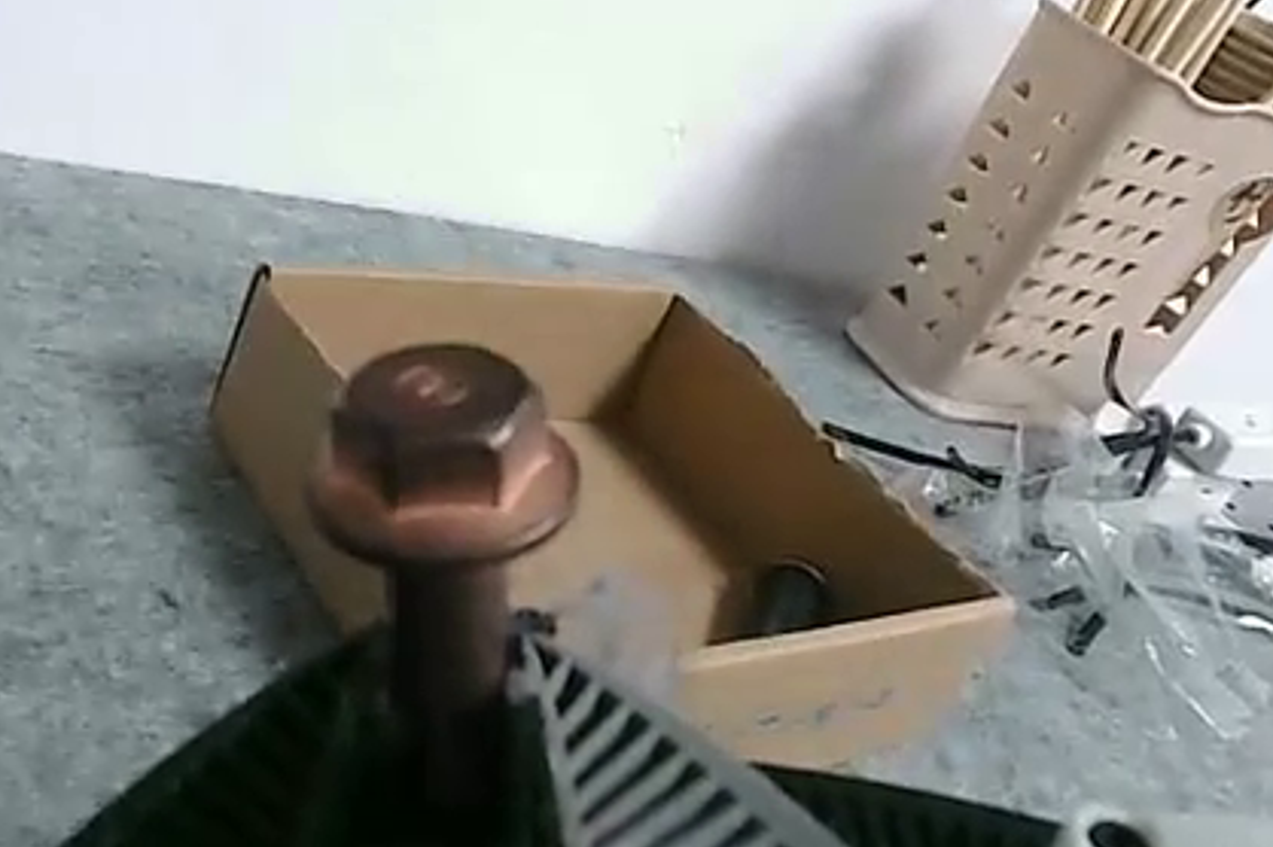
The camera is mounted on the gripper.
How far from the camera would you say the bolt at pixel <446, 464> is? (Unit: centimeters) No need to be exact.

About 10 cm.

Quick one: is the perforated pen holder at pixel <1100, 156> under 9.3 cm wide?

No.

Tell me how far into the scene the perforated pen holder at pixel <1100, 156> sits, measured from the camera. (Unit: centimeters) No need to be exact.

About 52 cm.

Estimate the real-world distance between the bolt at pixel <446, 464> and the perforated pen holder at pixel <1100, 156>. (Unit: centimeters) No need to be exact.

About 49 cm.

